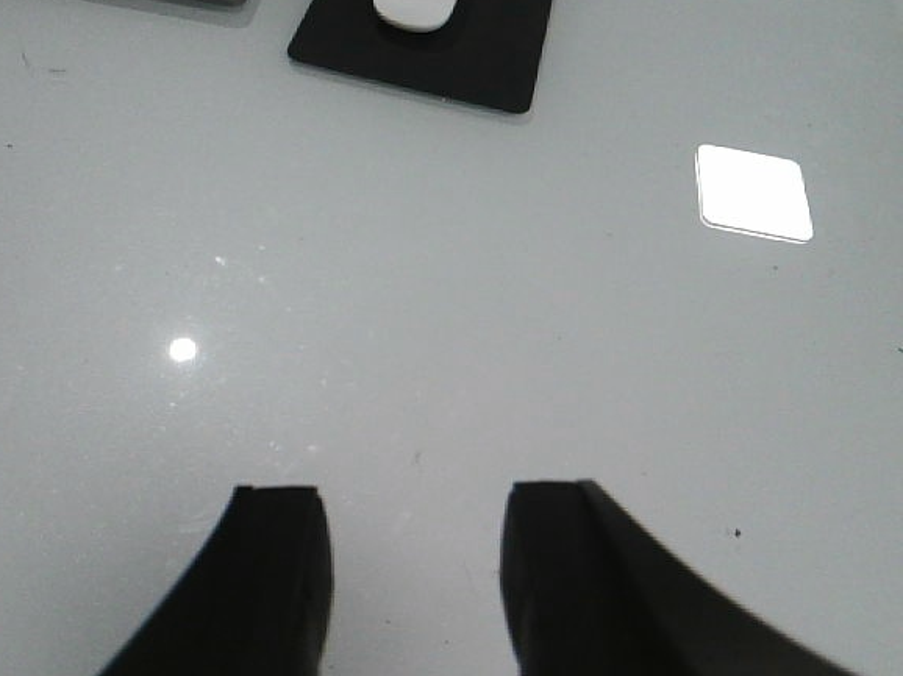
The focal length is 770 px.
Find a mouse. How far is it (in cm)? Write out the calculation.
Position in the image: (414, 5)
Endpoints: (374, 5), (453, 5)
Size in pixels = 453 - 374 = 79 px
Actual size ≈ 5.4 cm
Depth = focal length * actual size / size in pixels = 770 * 5.4 / 79 = 52.6 cm
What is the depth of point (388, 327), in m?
0.397
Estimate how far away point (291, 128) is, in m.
0.471
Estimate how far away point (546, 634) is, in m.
0.087
